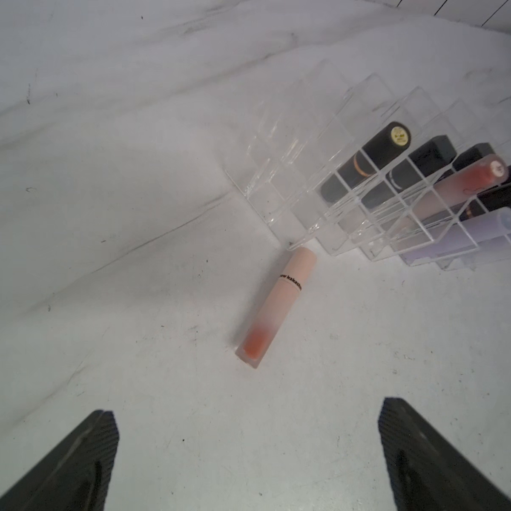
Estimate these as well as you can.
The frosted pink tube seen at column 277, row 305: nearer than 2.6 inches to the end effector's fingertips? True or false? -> False.
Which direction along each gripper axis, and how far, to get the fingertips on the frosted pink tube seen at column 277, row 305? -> Right: 1.3 inches, down: 1.4 inches, forward: 4.3 inches.
